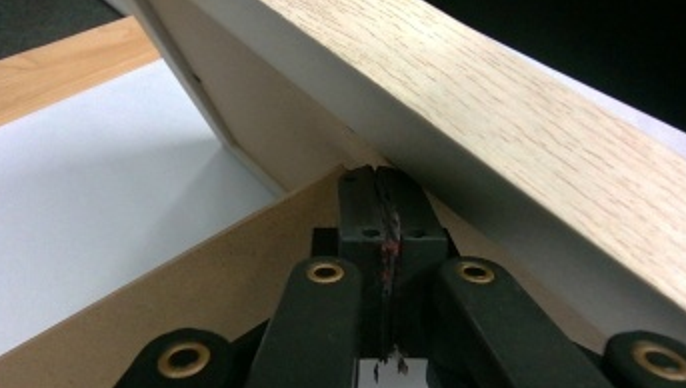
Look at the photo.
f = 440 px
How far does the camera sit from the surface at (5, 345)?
20.1 cm

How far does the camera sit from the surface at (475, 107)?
9.4 cm

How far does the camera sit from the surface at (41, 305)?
21.6 cm

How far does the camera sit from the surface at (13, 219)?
24.3 cm

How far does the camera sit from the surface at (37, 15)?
141.4 cm

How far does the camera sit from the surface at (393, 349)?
8.8 cm

